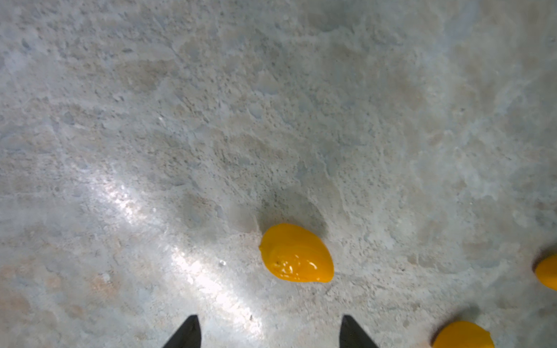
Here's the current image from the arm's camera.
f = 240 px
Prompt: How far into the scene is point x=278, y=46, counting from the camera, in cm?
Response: 11 cm

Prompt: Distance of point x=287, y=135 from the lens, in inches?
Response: 5 in

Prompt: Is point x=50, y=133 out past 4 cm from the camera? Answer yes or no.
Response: yes

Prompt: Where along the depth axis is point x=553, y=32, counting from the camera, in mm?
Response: 138 mm

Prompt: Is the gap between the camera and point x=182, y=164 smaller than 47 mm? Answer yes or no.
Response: no

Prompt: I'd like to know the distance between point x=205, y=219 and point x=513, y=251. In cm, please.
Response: 20 cm

